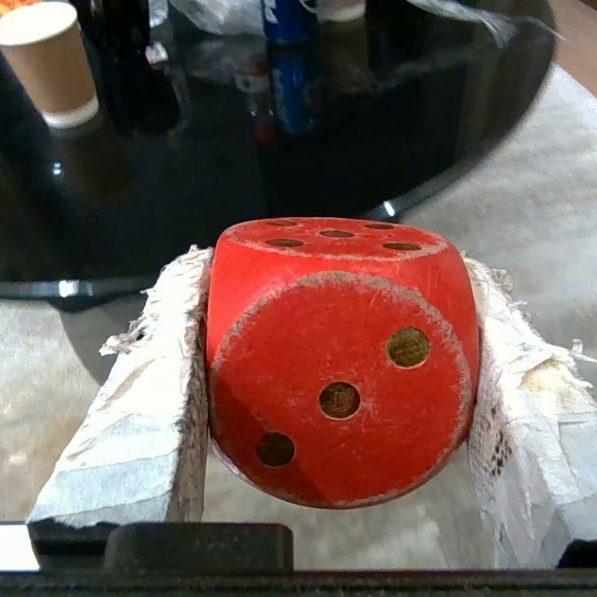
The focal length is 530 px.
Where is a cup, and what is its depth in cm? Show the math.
Location: (35, 34)
Edge pixels: (15, 74), (86, 57)
Apparent size = sqrt((86 - 15)**2 + (74 - 57)**2) = 73 px
Physical size ~ 6.9 cm
Distance from the camera = focal length * physical size / apparent size = 530 * 6.9 / 73 = 50.1 cm
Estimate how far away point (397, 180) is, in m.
0.457
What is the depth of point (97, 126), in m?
0.552
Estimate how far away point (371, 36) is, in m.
0.624
